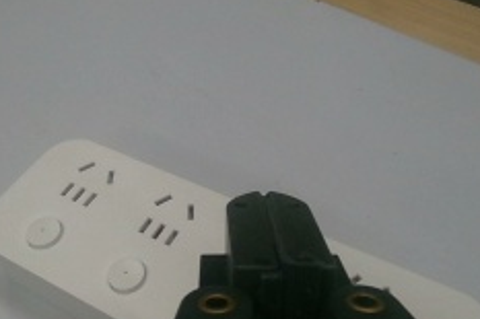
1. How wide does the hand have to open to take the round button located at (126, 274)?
1.4 cm
